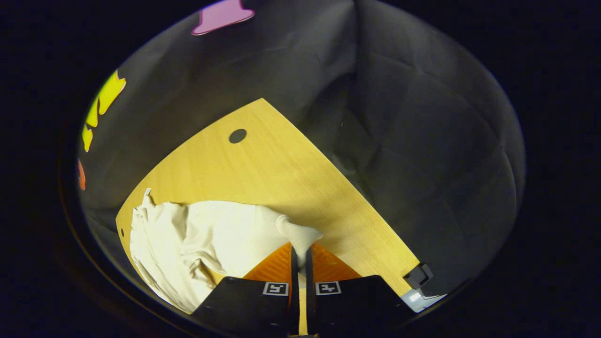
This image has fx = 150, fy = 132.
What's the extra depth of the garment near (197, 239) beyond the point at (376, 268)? My estimate is 4.4 centimeters.
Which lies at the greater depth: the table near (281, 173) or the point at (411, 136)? That's the point at (411, 136).
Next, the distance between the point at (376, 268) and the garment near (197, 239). Around 37.0 centimeters.
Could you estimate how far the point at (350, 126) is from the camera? I'd say 64.1 centimeters.
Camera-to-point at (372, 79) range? The point at (372, 79) sits about 37.9 centimeters away.
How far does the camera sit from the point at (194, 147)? Close to 39.4 centimeters.
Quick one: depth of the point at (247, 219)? Roughly 26.5 centimeters from the viewpoint.
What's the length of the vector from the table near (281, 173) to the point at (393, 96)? Around 44.3 centimeters.
